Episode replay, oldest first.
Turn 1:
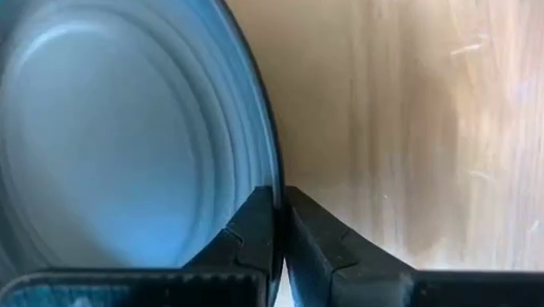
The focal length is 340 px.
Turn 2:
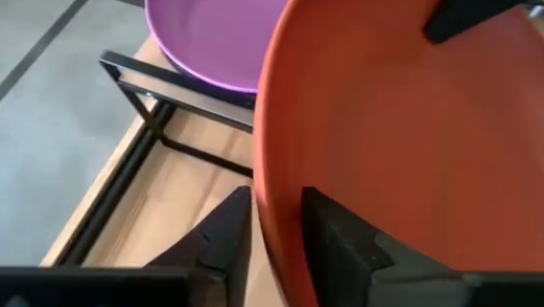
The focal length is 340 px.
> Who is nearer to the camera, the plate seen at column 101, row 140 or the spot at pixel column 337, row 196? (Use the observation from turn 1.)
spot at pixel column 337, row 196
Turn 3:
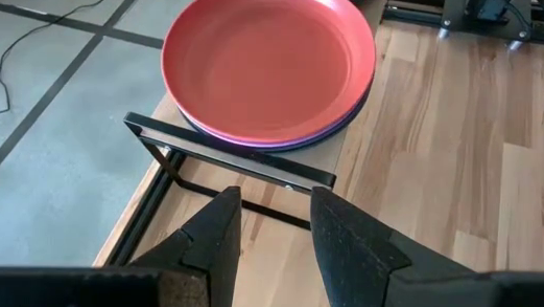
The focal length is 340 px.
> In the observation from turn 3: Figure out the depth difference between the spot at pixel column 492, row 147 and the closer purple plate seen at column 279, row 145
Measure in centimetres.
19.1
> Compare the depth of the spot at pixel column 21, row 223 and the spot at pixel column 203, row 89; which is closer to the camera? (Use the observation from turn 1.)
spot at pixel column 203, row 89
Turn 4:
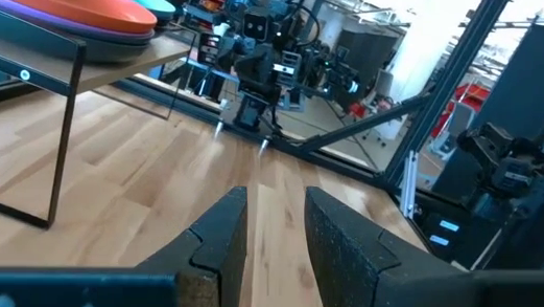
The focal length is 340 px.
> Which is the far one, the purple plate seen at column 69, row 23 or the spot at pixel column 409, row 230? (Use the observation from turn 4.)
spot at pixel column 409, row 230
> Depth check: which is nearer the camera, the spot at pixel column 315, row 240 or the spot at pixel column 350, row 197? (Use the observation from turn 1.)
spot at pixel column 315, row 240
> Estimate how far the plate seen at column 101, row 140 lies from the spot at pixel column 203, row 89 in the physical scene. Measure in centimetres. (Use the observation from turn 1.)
5.5
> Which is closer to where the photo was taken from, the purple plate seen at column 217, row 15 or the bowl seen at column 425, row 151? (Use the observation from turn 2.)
bowl
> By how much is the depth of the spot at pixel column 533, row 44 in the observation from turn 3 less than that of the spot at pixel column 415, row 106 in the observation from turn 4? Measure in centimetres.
18.1
